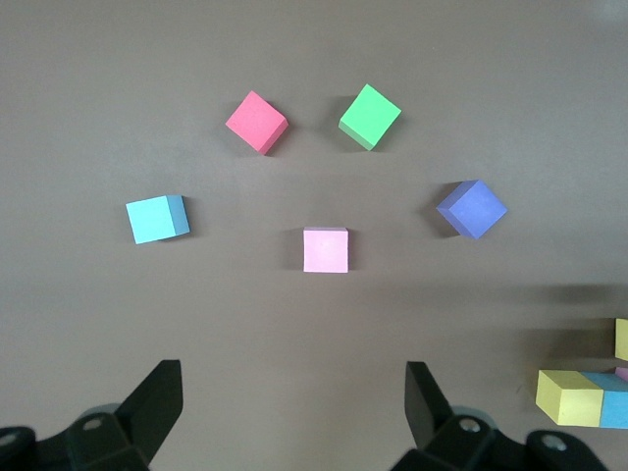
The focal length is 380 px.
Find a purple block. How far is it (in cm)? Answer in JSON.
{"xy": [472, 208], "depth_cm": 53.2}
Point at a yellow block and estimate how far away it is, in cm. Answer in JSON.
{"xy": [570, 397], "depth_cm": 56.6}
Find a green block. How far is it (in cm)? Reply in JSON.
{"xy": [371, 113], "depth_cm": 51.5}
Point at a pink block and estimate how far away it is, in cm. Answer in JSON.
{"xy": [256, 122], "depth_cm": 52.0}
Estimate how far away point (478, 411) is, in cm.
62.3
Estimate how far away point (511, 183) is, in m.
0.586
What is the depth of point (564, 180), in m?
0.584
